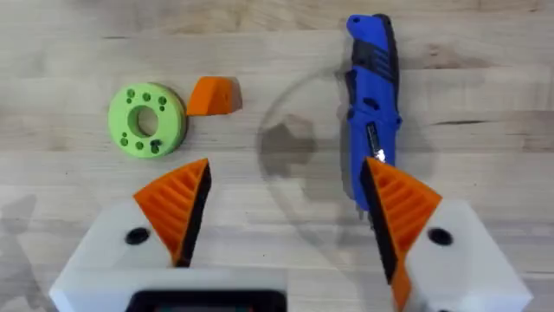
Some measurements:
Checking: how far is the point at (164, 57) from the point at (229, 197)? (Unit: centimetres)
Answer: 18.3 centimetres
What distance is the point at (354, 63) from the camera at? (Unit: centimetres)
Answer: 32.4 centimetres
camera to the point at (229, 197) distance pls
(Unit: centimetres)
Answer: 38.9 centimetres
